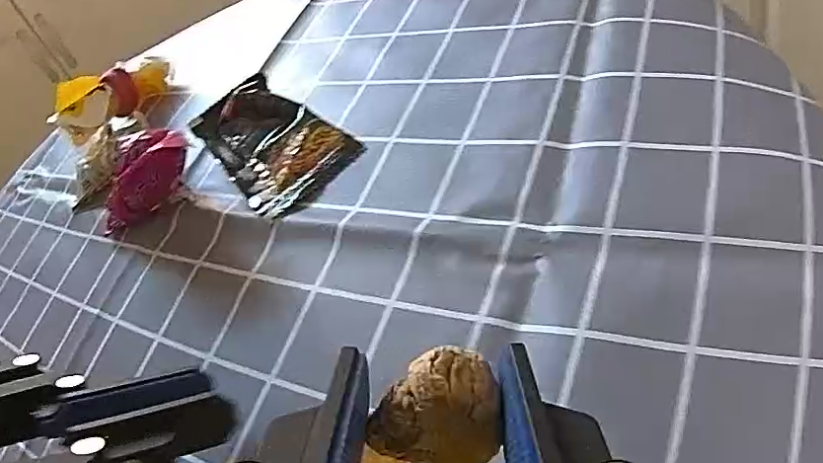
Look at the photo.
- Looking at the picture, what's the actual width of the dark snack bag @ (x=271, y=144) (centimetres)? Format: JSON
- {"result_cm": 5.1}
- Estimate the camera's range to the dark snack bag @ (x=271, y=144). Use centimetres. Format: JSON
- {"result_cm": 28.4}
